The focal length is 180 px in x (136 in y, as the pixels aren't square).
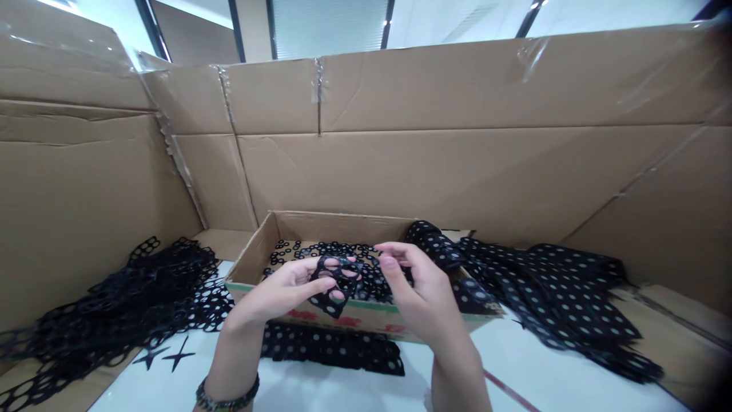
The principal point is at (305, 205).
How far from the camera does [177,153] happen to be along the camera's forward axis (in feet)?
1.72

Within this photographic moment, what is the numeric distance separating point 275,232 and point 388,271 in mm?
422

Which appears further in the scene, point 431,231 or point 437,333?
point 431,231

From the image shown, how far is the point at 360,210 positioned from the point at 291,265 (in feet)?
1.38

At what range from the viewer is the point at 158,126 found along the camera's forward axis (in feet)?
1.48

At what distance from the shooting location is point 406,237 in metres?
0.49

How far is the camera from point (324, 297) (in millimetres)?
221

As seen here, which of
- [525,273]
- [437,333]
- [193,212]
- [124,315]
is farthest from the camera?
[193,212]

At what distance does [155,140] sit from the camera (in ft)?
1.50

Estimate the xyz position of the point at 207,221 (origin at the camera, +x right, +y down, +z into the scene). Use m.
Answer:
(-0.377, 0.082, 0.695)

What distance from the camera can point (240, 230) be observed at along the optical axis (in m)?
0.71

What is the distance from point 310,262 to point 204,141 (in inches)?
20.11

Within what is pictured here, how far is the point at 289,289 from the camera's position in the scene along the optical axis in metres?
0.19

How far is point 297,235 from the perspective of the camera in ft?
1.93

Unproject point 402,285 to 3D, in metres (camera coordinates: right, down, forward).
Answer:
(0.095, 0.103, 0.175)

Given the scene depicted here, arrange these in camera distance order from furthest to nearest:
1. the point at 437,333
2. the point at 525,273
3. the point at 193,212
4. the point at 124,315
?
1. the point at 193,212
2. the point at 525,273
3. the point at 124,315
4. the point at 437,333

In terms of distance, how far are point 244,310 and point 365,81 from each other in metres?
0.54

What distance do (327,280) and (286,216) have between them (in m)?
0.35

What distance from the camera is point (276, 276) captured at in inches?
8.09

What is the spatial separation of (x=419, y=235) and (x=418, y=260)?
0.940 ft

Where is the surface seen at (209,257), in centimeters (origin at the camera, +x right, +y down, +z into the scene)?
(-29.4, 21.3, 55.3)

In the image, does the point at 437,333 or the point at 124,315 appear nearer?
the point at 437,333

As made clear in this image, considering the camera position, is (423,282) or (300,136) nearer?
(423,282)
